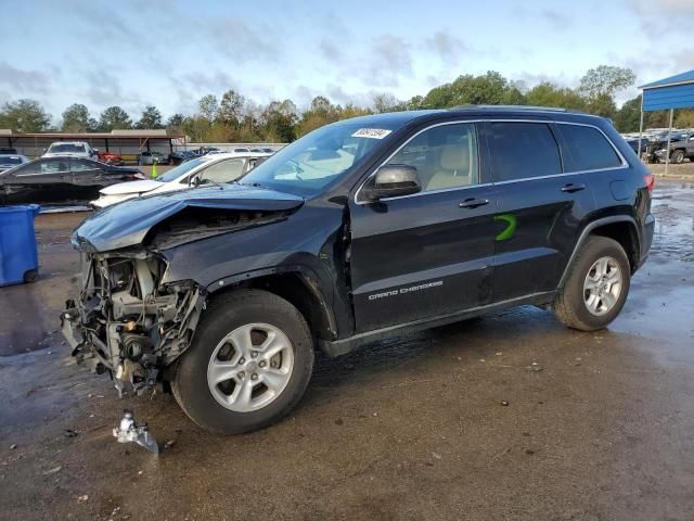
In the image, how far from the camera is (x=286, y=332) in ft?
11.9

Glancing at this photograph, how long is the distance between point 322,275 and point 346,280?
0.65 feet

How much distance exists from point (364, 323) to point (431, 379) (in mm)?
850

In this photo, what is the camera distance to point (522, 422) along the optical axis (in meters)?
3.73

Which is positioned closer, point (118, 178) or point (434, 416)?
point (434, 416)

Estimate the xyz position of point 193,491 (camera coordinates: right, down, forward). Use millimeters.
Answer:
(-791, 1188, 3053)

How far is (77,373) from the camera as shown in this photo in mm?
4648

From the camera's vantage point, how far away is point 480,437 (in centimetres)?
355

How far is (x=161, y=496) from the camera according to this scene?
300cm

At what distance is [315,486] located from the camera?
10.1ft

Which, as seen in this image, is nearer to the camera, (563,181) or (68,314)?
(68,314)

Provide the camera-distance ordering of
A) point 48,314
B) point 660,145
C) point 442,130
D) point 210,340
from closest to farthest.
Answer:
point 210,340
point 442,130
point 48,314
point 660,145

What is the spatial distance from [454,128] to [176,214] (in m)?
2.25

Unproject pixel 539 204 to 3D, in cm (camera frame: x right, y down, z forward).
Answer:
(153, -44, 471)

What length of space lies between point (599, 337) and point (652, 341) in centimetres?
43

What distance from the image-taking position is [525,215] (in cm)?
464

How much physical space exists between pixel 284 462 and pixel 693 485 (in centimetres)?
214

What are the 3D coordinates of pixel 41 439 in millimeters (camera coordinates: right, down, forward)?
(-1863, 1089, 3615)

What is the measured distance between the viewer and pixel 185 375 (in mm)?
3344

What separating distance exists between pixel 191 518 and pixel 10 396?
2.21m

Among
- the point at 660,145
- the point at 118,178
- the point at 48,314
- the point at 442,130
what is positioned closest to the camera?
the point at 442,130

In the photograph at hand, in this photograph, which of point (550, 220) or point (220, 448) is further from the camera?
point (550, 220)

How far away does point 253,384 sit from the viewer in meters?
3.60
